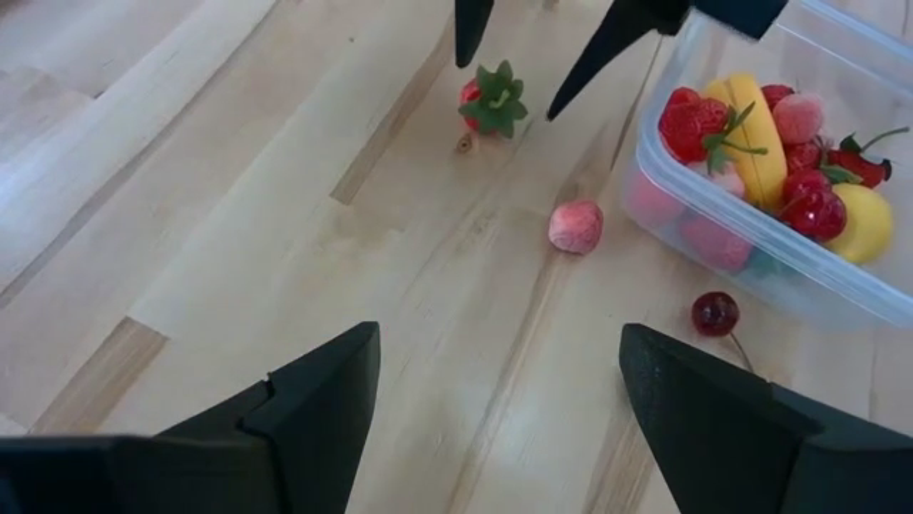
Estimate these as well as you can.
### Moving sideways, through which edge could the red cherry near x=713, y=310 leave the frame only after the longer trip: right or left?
Left

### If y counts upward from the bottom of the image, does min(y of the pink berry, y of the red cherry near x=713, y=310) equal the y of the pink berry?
No

